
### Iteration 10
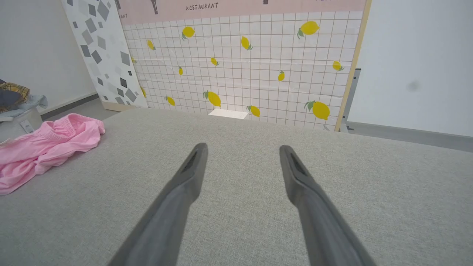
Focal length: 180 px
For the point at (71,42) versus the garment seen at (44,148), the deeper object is the point at (71,42).
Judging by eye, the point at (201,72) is one hundred one centimetres from the camera.
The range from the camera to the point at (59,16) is one hundred forty-four centimetres.
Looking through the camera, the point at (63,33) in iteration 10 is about one hundred forty-nine centimetres away.

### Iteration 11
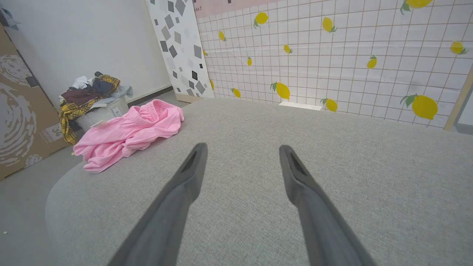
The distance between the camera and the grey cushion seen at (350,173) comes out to twenty-four centimetres.
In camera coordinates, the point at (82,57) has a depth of one hundred forty-seven centimetres.
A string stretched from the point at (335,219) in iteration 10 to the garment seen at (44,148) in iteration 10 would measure fifty-one centimetres.
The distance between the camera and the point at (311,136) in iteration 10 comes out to forty centimetres.
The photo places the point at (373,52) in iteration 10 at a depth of eighty-two centimetres.
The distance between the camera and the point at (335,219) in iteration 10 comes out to six centimetres.
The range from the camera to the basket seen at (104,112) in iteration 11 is one hundred twenty-three centimetres.
